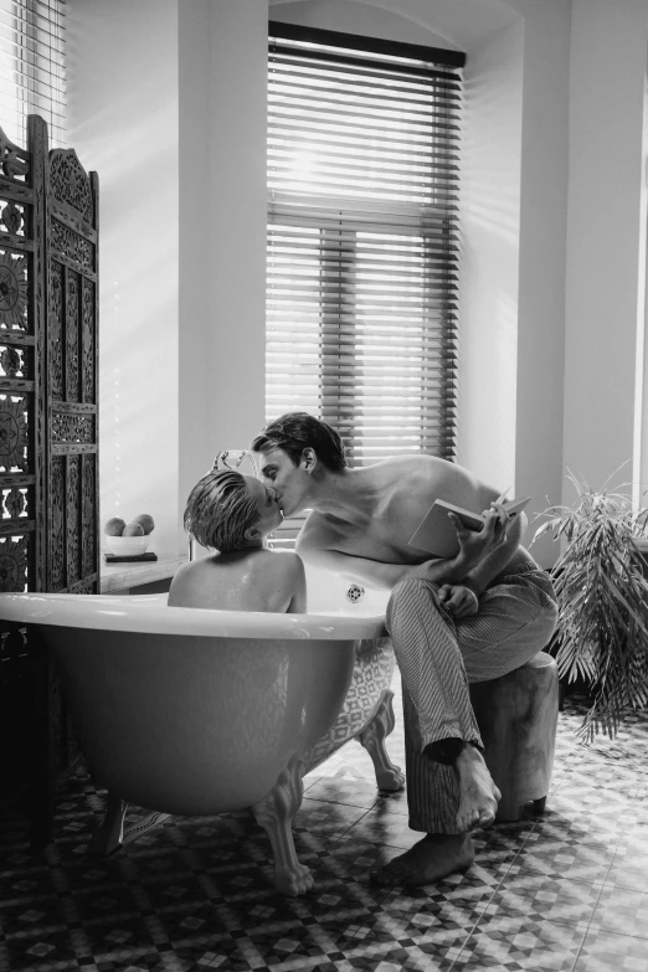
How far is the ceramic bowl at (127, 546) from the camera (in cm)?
336.1
